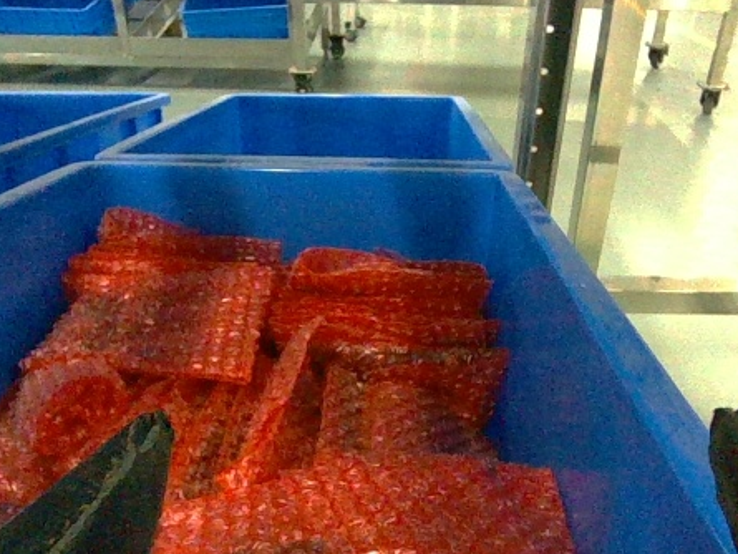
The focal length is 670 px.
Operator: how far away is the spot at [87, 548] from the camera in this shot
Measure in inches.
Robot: That's 2.9 in.
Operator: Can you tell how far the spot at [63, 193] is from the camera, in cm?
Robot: Approximately 47.1 cm.
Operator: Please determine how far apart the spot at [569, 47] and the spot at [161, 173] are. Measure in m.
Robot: Roughly 0.478 m in a straight line.
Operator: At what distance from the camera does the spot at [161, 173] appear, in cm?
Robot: 51.8 cm from the camera.
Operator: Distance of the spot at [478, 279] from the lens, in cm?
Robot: Estimated at 43.8 cm.
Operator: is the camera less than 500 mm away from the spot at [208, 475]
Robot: Yep
